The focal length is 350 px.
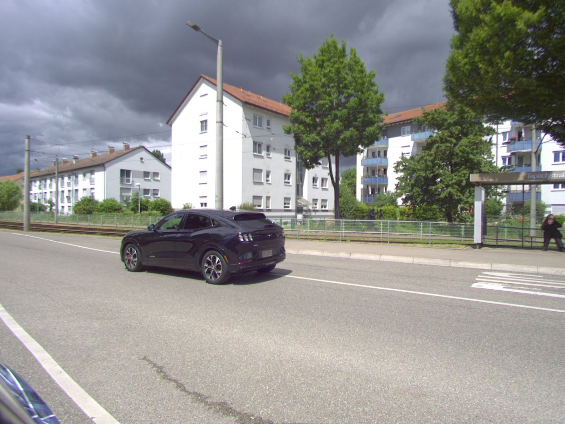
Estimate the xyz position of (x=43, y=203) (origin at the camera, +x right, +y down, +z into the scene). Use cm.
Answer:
(-4825, -168, 7384)

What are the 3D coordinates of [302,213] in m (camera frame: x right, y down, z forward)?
(2.54, 0.25, 42.96)

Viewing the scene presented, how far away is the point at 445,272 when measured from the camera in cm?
852

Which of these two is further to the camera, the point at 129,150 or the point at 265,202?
the point at 129,150

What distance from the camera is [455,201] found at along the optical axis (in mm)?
23849

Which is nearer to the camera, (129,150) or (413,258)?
(413,258)

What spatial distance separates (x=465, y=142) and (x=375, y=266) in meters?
18.1

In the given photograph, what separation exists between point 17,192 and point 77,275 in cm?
8636

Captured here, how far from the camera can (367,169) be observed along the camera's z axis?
176 feet

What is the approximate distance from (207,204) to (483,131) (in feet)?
88.3

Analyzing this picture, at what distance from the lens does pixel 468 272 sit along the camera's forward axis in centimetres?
861

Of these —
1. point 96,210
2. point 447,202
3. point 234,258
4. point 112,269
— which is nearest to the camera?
point 234,258

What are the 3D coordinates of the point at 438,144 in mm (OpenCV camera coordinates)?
(11952, -5040, 26395)

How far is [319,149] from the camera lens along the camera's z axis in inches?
1041

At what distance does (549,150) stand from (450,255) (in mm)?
34923

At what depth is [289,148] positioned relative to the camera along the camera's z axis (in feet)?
131

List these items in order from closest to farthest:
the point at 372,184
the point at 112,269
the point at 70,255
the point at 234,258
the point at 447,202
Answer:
the point at 234,258, the point at 112,269, the point at 70,255, the point at 447,202, the point at 372,184

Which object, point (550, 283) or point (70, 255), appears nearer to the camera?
point (550, 283)

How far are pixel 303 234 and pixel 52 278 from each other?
591 centimetres

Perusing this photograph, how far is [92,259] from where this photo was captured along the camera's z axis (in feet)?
38.4

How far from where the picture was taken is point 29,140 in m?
26.4

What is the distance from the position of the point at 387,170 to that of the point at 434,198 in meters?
26.9

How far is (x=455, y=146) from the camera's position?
82.8ft
